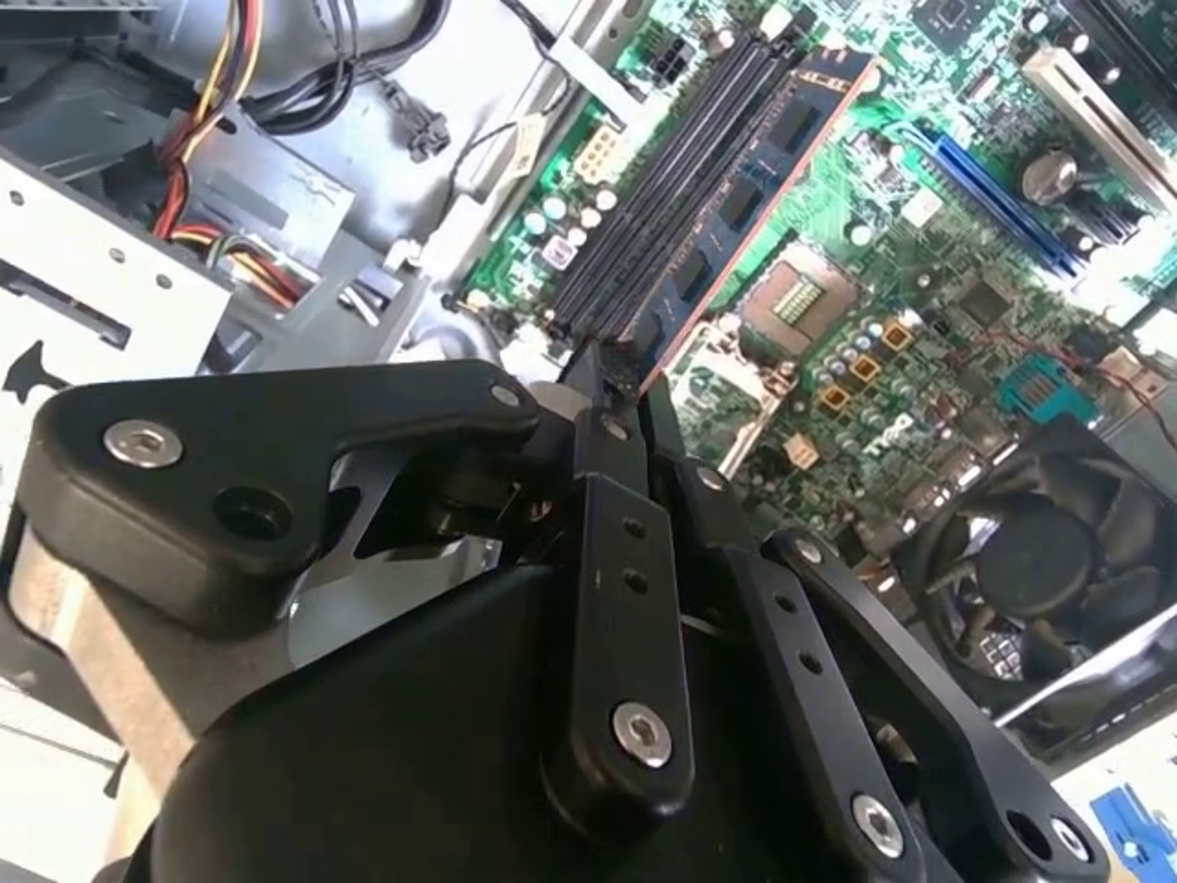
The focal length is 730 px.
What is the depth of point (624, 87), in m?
0.269
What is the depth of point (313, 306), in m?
0.242
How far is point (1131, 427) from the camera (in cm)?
28.5
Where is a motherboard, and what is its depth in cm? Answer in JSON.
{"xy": [876, 229], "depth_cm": 29.7}
